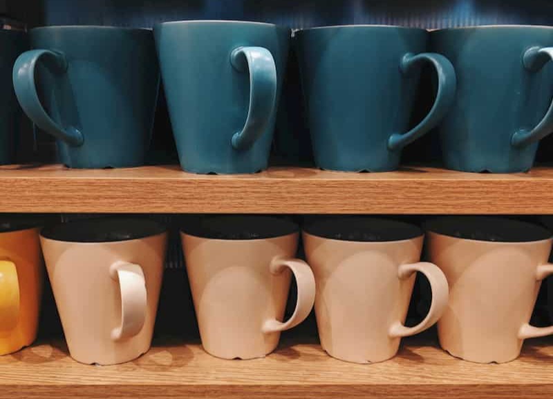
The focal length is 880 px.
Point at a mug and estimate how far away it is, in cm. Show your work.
Position in the image: (368, 93)
Endpoints: (339, 170), (391, 26)
Apparent size = √((391 − 339)² + (170 − 26)²) = 153 px
Real size ≈ 11.2 cm
Distance from the camera = focal length × real size / apparent size = 880 × 11.2 / 153 = 64.4 cm
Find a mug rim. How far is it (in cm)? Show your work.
Position in the image: (216, 22)
Endpoints: (155, 23), (289, 29)
Apparent size = √((289 − 155)² + (29 − 23)²) = 134 px
Real size ≈ 9.4 cm
Distance from the camera = focal length × real size / apparent size = 880 × 9.4 / 134 = 61.7 cm
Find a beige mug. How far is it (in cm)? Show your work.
Position in the image: (106, 284)
Endpoints: (103, 219), (110, 363)
Apparent size = √((110 − 103)² + (363 − 219)²) = 144 px
Real size ≈ 10.7 cm
Distance from the camera = focal length × real size / apparent size = 880 × 10.7 / 144 = 65.4 cm
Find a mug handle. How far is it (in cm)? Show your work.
Position in the image: (256, 93)
Endpoints: (248, 148), (258, 47)
Apparent size = √((258 − 248)² + (148 − 47)²) = 101 px
Real size ≈ 6.9 cm
Distance from the camera = focal length × real size / apparent size = 880 × 6.9 / 101 = 60.1 cm
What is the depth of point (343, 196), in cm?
62.0
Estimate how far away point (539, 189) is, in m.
0.625
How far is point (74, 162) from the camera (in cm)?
66.9
